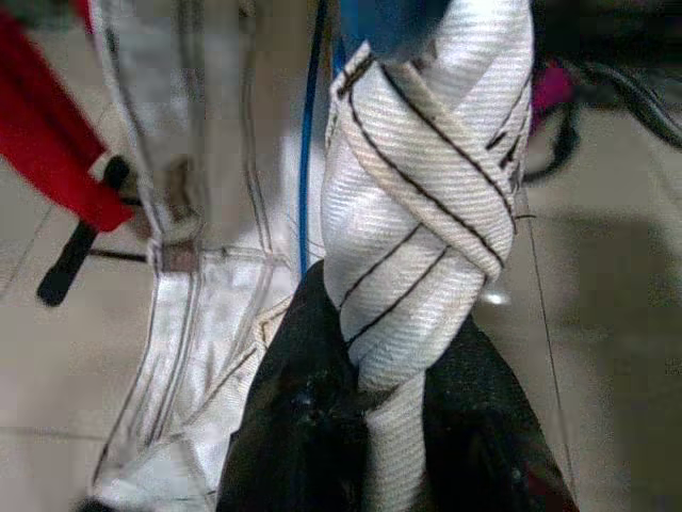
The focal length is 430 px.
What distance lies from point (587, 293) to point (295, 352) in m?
0.982

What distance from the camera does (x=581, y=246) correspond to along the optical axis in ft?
3.075

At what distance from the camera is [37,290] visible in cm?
89.6

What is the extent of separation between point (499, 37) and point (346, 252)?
0.112 feet

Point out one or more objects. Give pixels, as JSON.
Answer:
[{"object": "blue hanger", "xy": [394, 24]}]

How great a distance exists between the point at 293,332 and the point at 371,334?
0.039ft

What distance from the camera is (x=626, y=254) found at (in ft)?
3.034

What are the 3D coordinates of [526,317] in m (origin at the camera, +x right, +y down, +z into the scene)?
(0.377, 0.135, 0.876)

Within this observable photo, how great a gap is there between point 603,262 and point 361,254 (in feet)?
3.362

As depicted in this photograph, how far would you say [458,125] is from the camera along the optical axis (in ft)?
0.184

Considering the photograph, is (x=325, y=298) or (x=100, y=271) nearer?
(x=325, y=298)

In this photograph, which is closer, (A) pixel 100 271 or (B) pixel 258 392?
(B) pixel 258 392

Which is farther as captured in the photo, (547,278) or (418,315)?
(547,278)

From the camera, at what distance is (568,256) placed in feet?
3.050

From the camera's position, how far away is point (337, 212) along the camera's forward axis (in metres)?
0.061

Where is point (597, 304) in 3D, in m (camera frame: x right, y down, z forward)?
(0.526, 0.110, 0.884)

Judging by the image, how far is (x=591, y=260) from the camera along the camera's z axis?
3.025 ft

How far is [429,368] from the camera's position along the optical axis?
0.060 m
